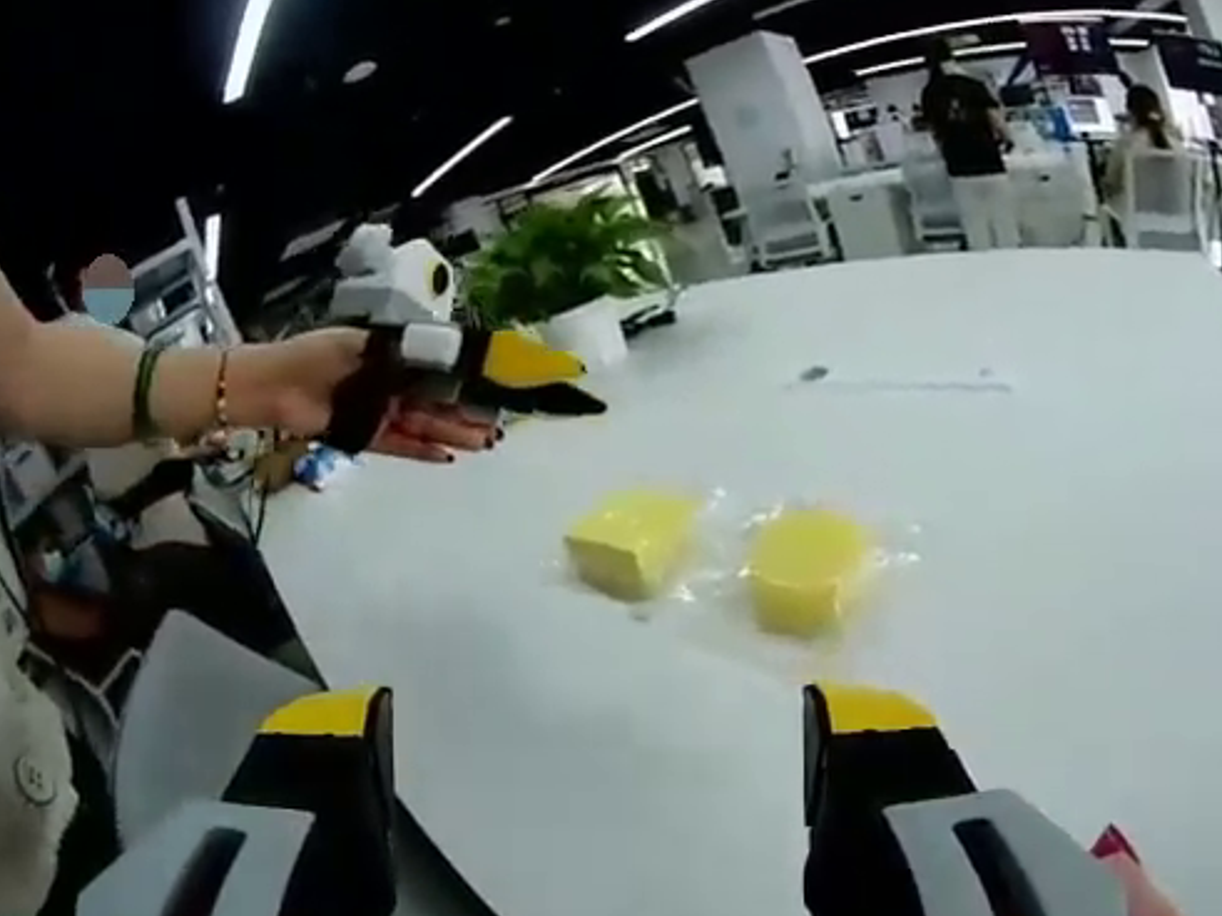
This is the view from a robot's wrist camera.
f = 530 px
If the image were displayed upside down on a monitor, which of the yellow silicone block located at (x=628, y=543) or the plant would a viewer see further up the screen? the yellow silicone block
With only the camera's flash as light, would the plant receive less flash light than the yellow silicone block located at (x=628, y=543)? yes
Is it correct to say that the plant sits farther from the camera than the yellow silicone block located at (x=628, y=543)? yes
A graduated filter darkens the photo progressively toward its bottom edge. Which of the yellow silicone block located at (x=628, y=543) or the plant gets darkened more? the yellow silicone block
